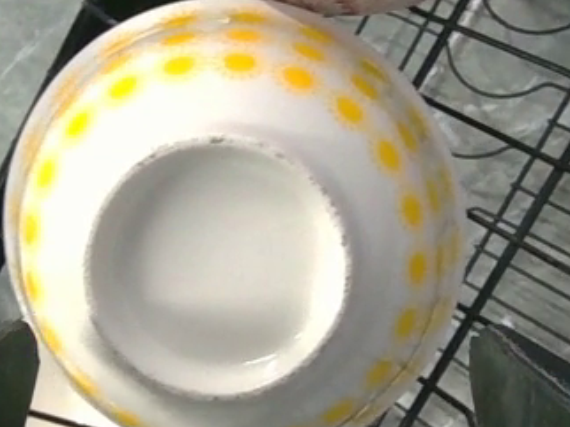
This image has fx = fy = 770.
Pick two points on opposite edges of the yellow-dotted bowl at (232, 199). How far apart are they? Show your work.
Physical size ≈ 10.5 cm
Edges: (110, 30), (362, 422)
Apparent size = √((362 − 110)² + (422 − 30)²) = 466 px
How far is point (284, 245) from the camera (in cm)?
15.3
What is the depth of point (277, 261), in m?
0.15
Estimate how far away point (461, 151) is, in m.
0.42
